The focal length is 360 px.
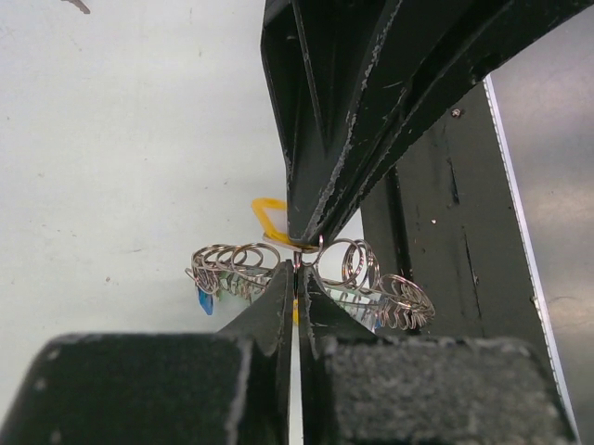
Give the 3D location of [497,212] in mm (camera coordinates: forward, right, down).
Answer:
(373, 205, -13)

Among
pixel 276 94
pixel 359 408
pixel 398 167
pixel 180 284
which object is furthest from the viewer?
pixel 398 167

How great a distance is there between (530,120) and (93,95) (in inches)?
19.34

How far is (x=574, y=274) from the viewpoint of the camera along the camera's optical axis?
0.361 m

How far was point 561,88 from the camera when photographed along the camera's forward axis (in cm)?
42.1

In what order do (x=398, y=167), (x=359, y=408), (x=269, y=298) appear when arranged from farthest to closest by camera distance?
(x=398, y=167)
(x=269, y=298)
(x=359, y=408)

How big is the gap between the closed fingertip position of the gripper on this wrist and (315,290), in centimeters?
4.2

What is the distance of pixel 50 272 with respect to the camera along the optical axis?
1.133 feet

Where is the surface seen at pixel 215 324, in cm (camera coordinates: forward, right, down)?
(33.7, -7.9, 9.2)

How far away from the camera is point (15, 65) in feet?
1.333

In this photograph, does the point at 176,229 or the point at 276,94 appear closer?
the point at 276,94

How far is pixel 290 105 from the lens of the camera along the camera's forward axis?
0.446 ft

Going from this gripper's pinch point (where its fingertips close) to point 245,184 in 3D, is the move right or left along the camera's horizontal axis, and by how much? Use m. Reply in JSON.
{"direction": "left", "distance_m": 0.055}

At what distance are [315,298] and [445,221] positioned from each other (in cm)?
30.5

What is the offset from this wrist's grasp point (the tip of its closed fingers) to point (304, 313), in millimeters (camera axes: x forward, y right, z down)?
(-58, 3, 5)

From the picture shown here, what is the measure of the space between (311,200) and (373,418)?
100 mm

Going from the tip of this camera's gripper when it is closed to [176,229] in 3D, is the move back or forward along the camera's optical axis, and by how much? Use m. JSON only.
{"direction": "forward", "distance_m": 0.212}

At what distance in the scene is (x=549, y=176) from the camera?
389 millimetres

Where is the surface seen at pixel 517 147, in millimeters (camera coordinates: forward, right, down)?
(396, 239, -85)

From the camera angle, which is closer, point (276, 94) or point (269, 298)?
point (269, 298)

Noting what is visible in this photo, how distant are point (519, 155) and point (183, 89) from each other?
37.9cm

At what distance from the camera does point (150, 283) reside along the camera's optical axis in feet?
1.134

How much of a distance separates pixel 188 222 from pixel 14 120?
22.7cm

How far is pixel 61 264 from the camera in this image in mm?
348

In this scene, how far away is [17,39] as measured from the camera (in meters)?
0.416

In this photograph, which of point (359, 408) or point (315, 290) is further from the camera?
point (315, 290)

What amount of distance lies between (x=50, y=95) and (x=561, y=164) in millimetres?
568
